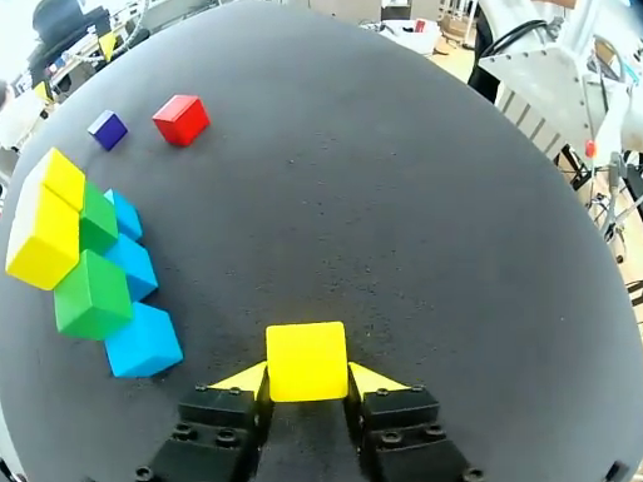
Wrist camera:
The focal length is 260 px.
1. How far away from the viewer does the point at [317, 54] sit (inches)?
It's 9.6 in away.
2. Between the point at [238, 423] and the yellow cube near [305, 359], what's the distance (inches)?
That's roughly 1.4 in.
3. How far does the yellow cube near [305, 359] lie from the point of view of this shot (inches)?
That's 3.6 in.
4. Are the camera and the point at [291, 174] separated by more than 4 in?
yes
